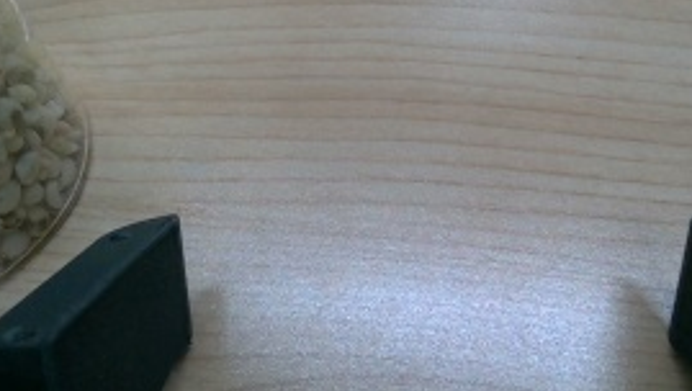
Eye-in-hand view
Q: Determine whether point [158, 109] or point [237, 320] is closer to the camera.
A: point [237, 320]
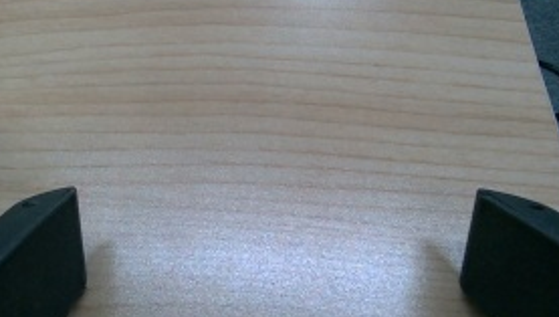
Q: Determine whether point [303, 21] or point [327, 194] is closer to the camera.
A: point [327, 194]
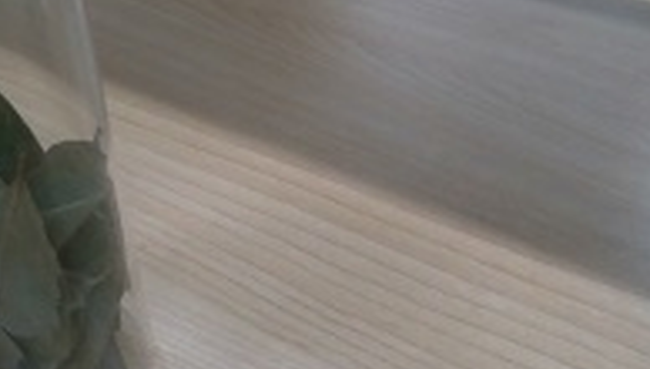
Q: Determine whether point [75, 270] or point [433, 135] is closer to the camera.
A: point [75, 270]
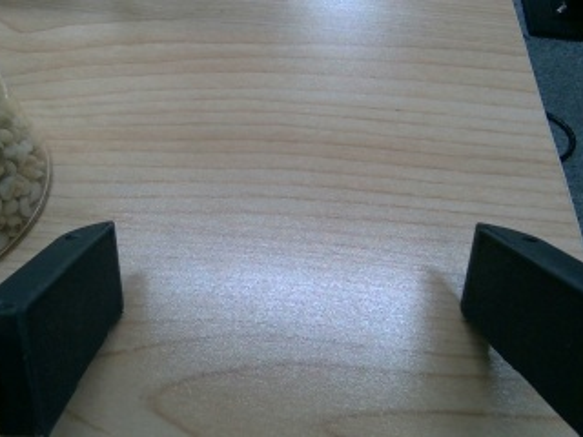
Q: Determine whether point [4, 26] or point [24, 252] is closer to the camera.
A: point [24, 252]
